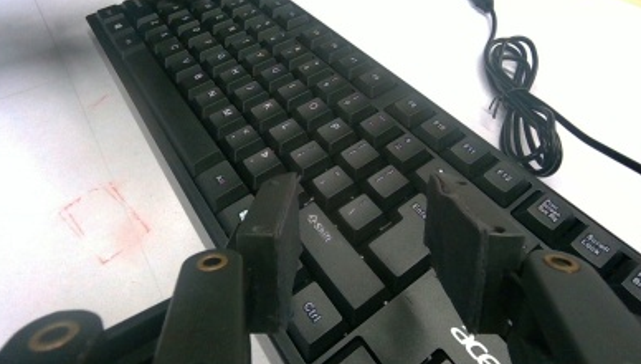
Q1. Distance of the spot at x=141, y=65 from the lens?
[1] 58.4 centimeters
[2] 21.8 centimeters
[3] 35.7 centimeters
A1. 2

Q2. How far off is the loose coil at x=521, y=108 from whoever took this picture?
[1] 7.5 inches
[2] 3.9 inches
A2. 1

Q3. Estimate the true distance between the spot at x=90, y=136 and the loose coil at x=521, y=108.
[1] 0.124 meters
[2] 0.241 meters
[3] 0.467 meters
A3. 2

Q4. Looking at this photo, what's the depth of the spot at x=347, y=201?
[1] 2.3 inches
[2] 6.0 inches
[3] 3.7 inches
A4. 2

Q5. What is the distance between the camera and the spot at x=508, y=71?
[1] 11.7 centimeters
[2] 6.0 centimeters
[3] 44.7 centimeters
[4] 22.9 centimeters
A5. 4

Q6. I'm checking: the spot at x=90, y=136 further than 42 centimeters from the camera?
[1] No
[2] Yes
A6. 1

